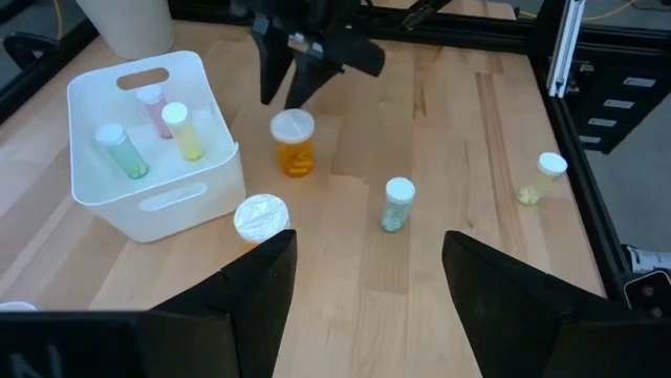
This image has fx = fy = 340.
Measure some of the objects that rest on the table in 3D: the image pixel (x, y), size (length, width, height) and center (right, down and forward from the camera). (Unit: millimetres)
1. clear yellow vial: [552, 166], [26, 20, 63], [215, -8, 359] mm

